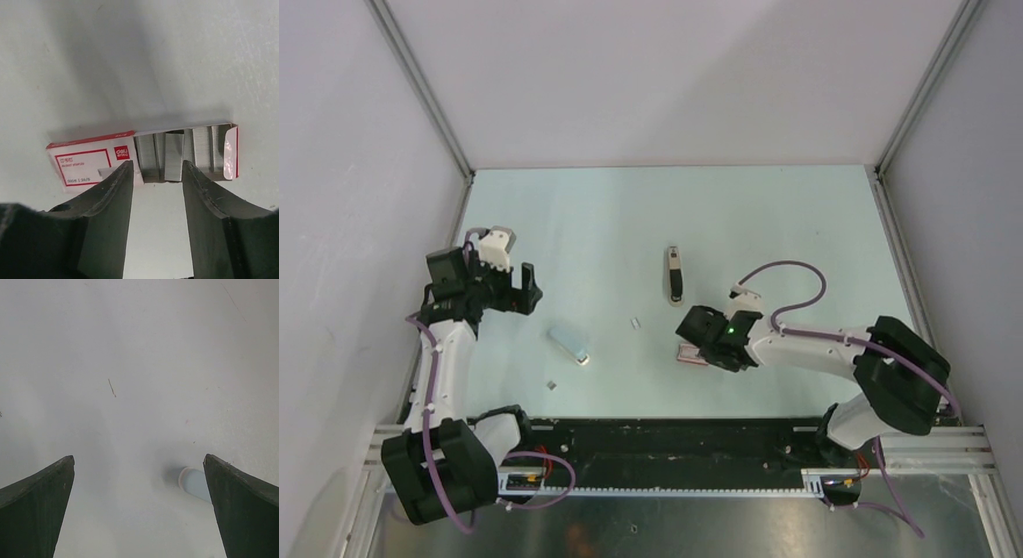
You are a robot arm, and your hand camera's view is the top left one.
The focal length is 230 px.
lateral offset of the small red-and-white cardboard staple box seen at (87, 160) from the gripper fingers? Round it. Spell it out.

left: five centimetres

